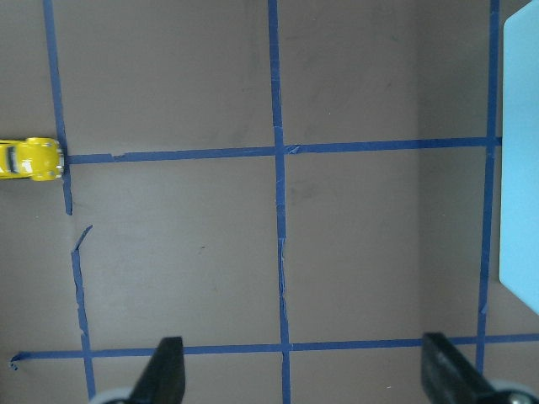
For the car at [34, 157], what's the left/right correction for the gripper? Say it as you would aloud.
left: twenty-seven centimetres
how far ahead along the gripper direction is the car at [34, 157]
Say it as you would aloud.
twenty-seven centimetres
In its own camera frame, must the tool tip rise or drop to point straight at the car at [34, 157]?
up
